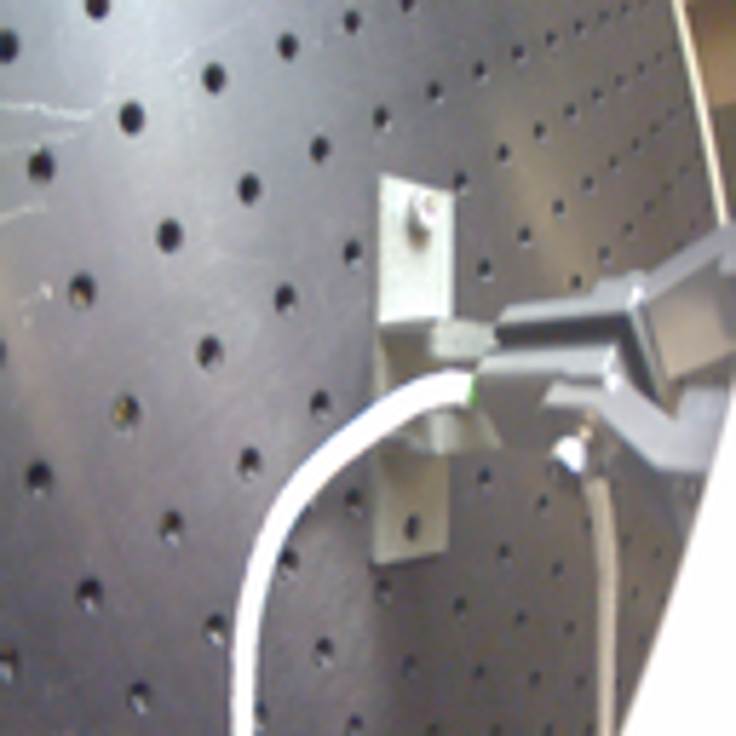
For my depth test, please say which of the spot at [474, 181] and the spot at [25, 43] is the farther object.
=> The spot at [474, 181]
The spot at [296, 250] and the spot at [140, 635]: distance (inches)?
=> 3.4 inches
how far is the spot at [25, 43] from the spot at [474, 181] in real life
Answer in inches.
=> 5.7 inches
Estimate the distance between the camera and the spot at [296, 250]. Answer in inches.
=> 6.4 inches
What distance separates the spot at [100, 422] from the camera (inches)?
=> 5.2 inches
